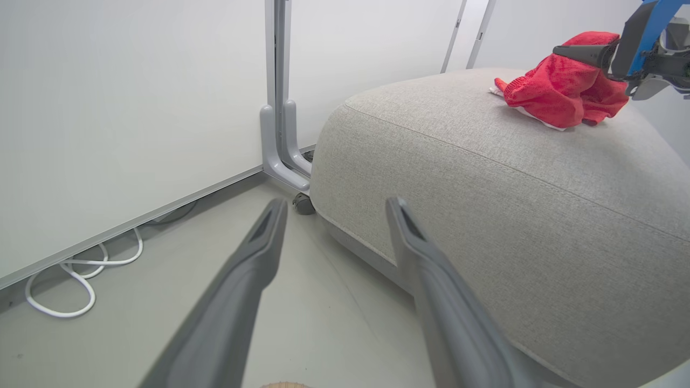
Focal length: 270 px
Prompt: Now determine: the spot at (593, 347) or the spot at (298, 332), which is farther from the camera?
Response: The spot at (298, 332)

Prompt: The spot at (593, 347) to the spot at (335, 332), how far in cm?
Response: 35.5 cm

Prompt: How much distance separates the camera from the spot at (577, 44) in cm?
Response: 33.2 cm

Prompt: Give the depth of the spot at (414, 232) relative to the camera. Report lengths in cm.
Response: 8.1 cm

